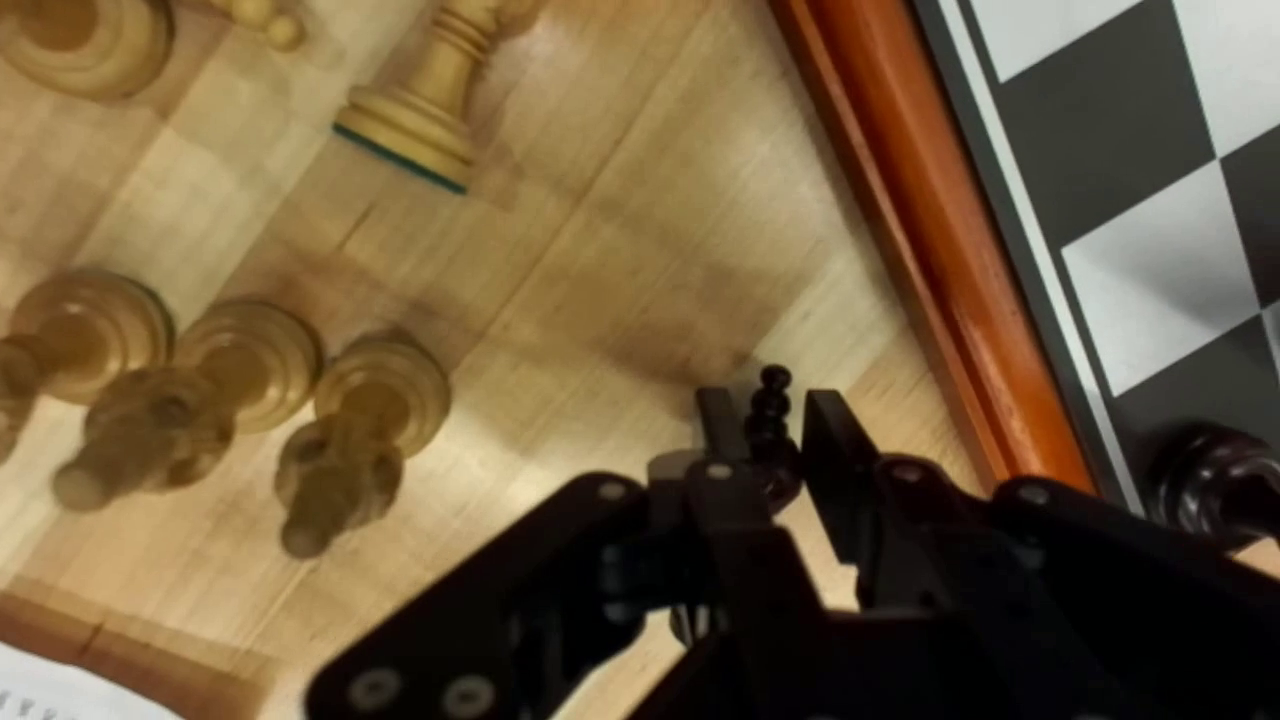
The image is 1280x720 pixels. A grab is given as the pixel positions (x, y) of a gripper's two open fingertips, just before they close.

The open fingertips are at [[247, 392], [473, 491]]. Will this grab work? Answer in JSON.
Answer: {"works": false, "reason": "blocked"}

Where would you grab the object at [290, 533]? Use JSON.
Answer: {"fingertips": [[295, 279], [405, 592]]}

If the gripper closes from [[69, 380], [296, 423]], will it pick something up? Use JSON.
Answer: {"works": true}

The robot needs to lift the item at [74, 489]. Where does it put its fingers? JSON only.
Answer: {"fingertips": [[108, 331], [258, 481]]}

